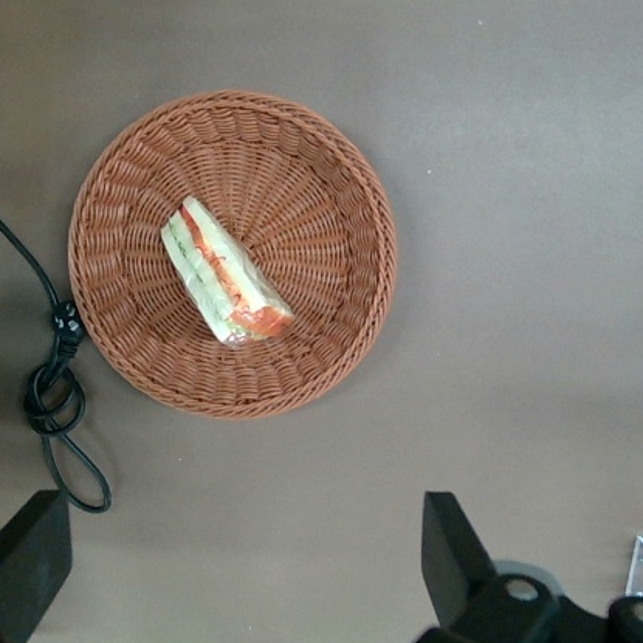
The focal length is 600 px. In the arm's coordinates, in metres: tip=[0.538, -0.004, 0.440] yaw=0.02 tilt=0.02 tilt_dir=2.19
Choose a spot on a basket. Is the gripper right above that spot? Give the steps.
Basket: pixel (323, 223)
Spot straight below the gripper: (283, 306)
Offset right in the image ≈ 0.036 m
Offset up in the image ≈ 0.069 m
Image right, in the arm's axes = (cos(yaw), sin(yaw)) = (cos(0.02), sin(0.02)) = (1.000, 0.020)
Image up, in the arm's axes = (-sin(yaw), cos(yaw)) = (-0.020, 1.000)
Move = offset right × image right + offset up × image up = 0.036 × (1.000, 0.020) + 0.069 × (-0.020, 1.000) = (0.035, 0.070) m
Target = tip + move = (0.538, -0.004) + (0.035, 0.070) = (0.573, 0.066) m
Length of the move = √(0.035² + 0.070²) = 0.078 m
Lined up (within 0.02 m)? 0.078 ≥ 0.02, so no
